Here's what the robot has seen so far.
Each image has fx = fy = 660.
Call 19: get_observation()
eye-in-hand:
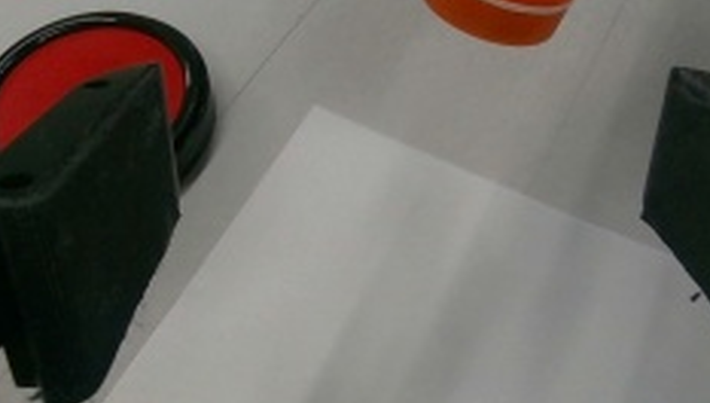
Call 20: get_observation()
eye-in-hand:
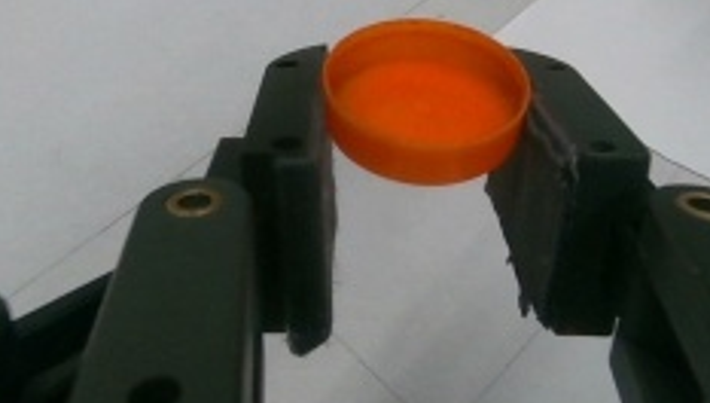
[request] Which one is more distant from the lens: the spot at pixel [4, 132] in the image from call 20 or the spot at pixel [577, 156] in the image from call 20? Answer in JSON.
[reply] {"estimate": "spot at pixel [4, 132] in the image from call 20"}
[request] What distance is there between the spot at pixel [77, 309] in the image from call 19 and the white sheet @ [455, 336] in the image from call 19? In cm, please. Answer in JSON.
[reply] {"estimate_cm": 11.0}
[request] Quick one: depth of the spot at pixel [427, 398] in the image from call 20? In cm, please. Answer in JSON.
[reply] {"estimate_cm": 14.4}
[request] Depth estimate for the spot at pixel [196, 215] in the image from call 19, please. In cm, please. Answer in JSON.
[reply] {"estimate_cm": 18.5}
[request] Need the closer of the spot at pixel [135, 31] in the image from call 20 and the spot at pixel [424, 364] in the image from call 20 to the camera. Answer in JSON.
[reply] {"estimate": "spot at pixel [424, 364] in the image from call 20"}
